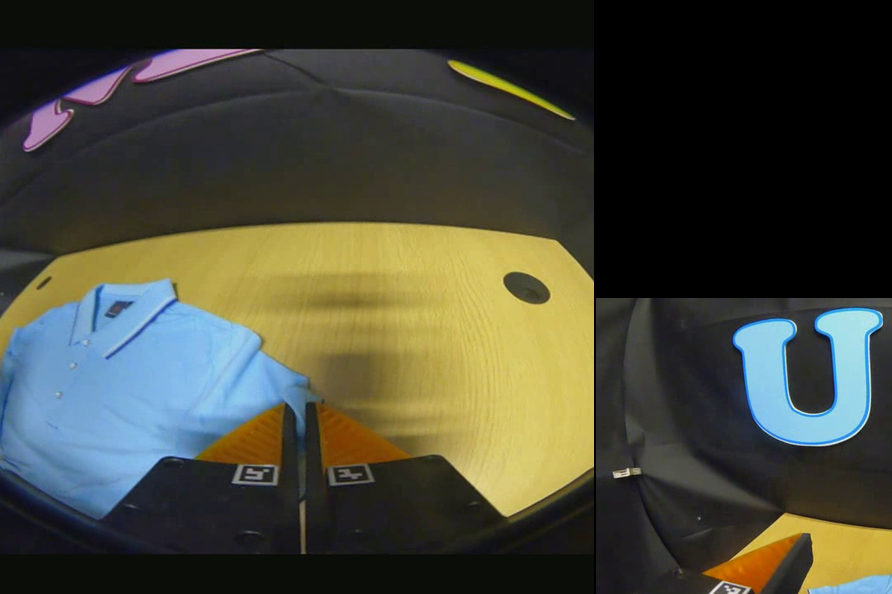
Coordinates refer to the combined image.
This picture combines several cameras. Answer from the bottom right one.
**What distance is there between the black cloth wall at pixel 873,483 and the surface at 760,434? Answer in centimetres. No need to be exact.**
30 cm

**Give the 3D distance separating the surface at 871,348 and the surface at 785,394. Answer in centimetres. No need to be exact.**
21 cm

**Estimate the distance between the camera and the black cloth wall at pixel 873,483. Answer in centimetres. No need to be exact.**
48 cm

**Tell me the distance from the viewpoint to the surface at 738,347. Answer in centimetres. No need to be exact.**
53 cm

